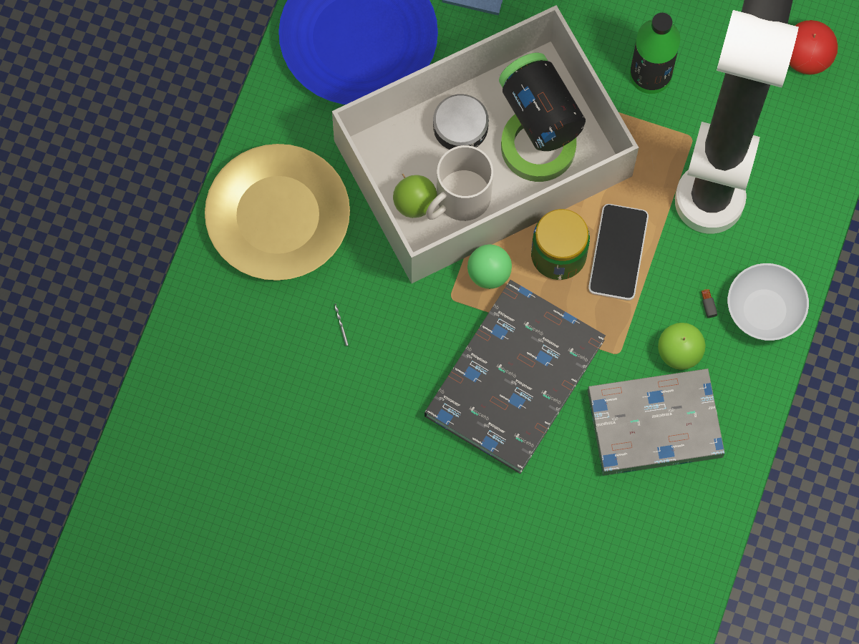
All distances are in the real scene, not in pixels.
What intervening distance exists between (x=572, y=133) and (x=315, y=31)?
17.49 inches

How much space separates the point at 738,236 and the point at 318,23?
0.731m

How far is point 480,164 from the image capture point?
3971 mm

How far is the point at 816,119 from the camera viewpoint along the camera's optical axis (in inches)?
159.73

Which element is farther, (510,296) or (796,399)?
(796,399)

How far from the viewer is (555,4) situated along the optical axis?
411.3 cm

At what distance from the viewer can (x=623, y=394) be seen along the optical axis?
3893 millimetres

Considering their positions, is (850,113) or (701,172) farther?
(850,113)

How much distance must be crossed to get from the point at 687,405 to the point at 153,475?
795 mm

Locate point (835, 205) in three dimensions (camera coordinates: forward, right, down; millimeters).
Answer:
(4014, 620, -178)

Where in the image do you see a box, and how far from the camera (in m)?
(656, 421), 3.881 m

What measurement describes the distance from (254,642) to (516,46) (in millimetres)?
996

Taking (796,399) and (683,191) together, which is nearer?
(683,191)

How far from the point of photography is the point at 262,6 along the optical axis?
5029 millimetres

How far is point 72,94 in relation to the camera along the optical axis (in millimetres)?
4970

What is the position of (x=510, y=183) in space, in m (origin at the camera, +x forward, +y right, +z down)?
(4.018, 0.124, -0.212)

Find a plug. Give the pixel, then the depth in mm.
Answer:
(709,304), 3950 mm

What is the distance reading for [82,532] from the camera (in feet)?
12.636

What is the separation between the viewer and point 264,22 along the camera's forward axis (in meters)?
5.018
